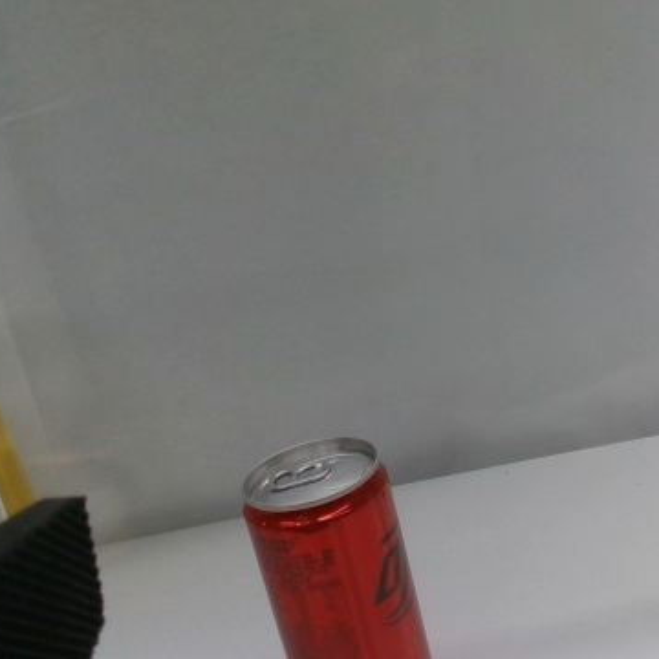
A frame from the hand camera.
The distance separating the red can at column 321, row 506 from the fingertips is 18.1 cm.
